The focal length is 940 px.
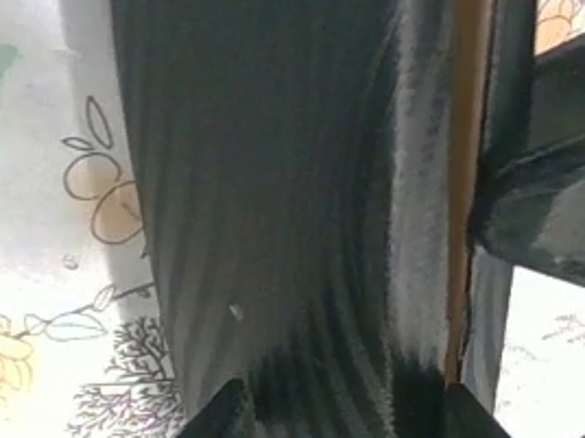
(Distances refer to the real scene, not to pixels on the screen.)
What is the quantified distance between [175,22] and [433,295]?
0.052 meters

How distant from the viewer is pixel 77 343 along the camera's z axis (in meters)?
0.178

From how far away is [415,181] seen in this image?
0.360 ft

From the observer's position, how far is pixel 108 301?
177mm

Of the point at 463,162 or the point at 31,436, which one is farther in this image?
the point at 31,436

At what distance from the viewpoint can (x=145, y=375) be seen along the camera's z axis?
0.625 ft

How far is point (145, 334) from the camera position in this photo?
0.610 feet

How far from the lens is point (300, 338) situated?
5.18 inches

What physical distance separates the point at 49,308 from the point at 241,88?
0.222ft

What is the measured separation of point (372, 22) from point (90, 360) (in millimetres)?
103

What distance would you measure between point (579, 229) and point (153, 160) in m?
0.066

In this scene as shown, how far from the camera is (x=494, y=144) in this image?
0.396 ft

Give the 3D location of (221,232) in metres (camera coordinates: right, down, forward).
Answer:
(-0.010, 0.002, 0.140)

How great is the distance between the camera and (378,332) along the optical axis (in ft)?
0.392

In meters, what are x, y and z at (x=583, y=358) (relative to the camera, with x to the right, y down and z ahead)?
(0.091, 0.043, 0.283)

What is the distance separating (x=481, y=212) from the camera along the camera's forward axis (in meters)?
0.124

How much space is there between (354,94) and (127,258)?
0.080m

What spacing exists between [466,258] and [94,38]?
0.227ft

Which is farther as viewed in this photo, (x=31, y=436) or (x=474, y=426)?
(x=31, y=436)

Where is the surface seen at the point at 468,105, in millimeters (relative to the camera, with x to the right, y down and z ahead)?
(21, -14, 113)
